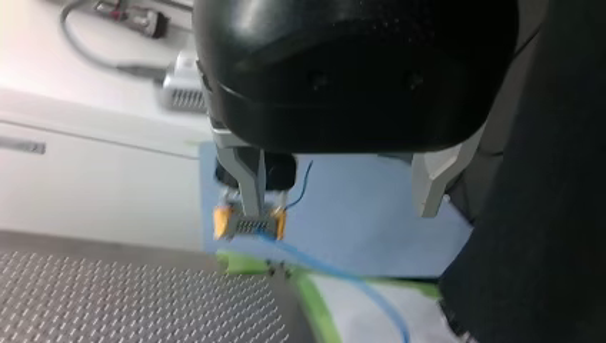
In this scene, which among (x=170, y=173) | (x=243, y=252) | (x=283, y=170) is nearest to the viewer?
(x=283, y=170)

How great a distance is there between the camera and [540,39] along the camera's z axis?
77.1 centimetres

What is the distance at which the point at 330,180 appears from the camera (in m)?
1.103

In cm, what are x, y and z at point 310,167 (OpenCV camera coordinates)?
(0.8, -4.5, 113.5)

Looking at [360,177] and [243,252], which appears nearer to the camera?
[243,252]

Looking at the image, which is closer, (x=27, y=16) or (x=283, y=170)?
(x=283, y=170)

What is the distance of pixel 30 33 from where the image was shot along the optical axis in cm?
110.9

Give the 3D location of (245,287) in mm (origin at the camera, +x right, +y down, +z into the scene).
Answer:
(-95, 155, 654)

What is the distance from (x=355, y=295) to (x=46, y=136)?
781mm

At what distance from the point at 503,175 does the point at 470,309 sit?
10.02 inches

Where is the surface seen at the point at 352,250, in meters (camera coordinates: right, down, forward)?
(0.091, 0.135, 0.892)

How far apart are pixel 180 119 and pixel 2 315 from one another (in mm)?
869

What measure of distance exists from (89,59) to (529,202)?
112.1 centimetres

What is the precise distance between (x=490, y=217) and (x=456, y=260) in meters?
0.121

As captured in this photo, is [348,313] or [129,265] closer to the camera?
[129,265]

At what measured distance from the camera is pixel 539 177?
713 millimetres

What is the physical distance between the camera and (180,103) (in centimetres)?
27.4

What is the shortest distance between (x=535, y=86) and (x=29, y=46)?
46.70 inches

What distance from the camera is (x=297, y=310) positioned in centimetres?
63.7

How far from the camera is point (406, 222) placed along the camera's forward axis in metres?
1.028

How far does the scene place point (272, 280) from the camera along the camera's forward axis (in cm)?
69.8

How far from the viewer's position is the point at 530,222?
2.346 feet

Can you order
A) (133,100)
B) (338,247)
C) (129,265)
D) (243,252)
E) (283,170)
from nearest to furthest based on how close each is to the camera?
(283,170)
(129,265)
(243,252)
(338,247)
(133,100)
